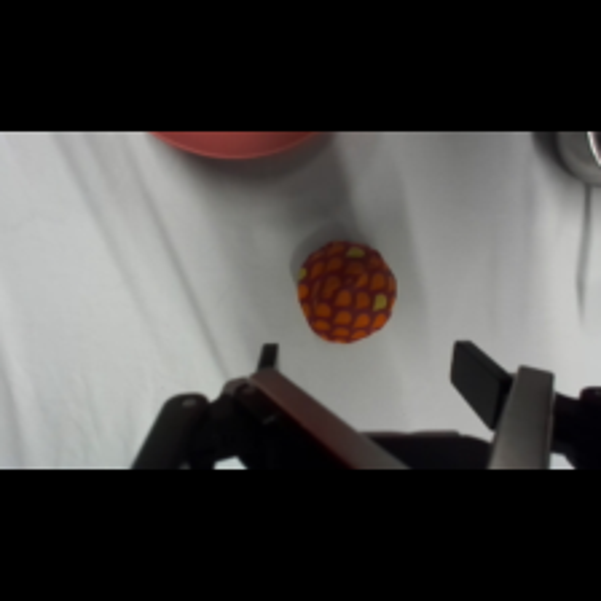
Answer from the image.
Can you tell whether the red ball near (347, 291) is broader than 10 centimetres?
no
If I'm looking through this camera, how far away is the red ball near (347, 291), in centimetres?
21.6 centimetres
